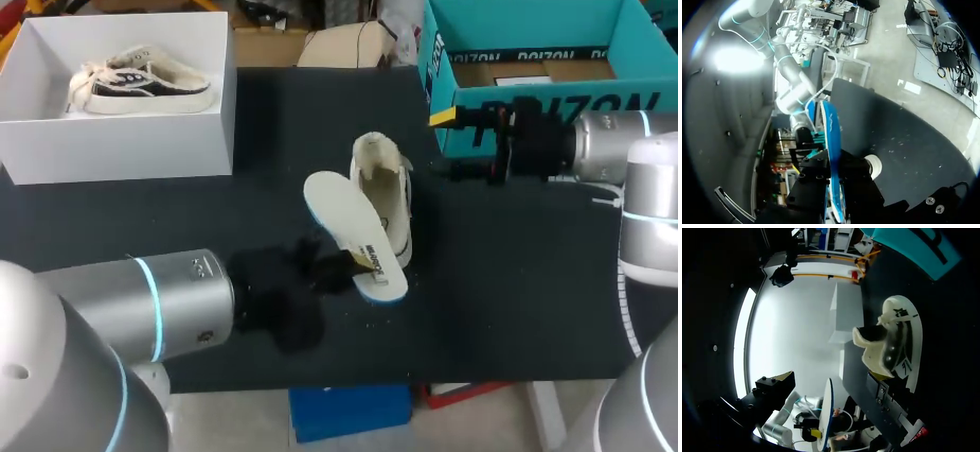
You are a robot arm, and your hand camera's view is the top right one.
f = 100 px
The distance between the lens and the insole located at (833, 140) is 0.09 meters.
Relative to the camera, the point at (860, 71) sits at a depth of 1.52 meters.
Taking the point at (908, 108) as the reference, the point at (819, 81) is farther away by 0.39 meters.
